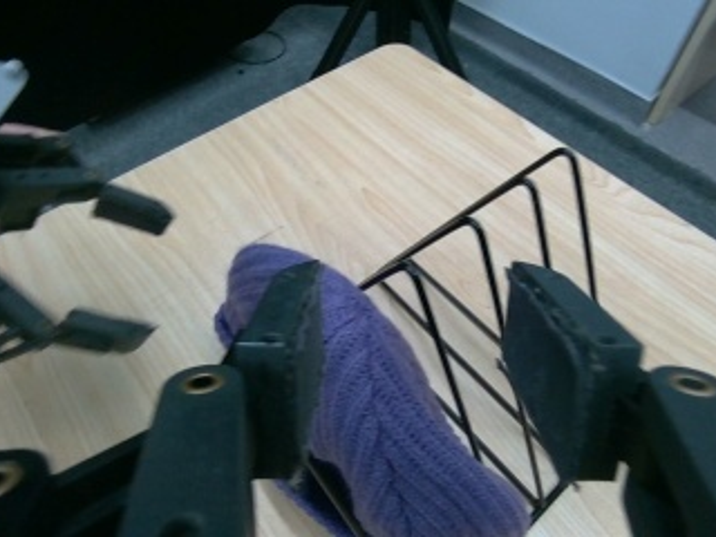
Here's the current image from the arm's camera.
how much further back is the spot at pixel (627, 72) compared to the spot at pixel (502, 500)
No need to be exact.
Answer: 44 inches
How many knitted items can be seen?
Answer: There is one knitted item.
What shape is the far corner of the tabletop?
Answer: Rounded
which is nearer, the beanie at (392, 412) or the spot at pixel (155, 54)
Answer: The beanie at (392, 412)
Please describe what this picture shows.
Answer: A purple ribbed knit item rests against a black wire rack on a light wood-look tabletop, with dark gripper parts in the foreground.
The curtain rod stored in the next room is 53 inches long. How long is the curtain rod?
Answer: The curtain rod is 53 inches long.
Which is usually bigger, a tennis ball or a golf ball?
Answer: A tennis ball
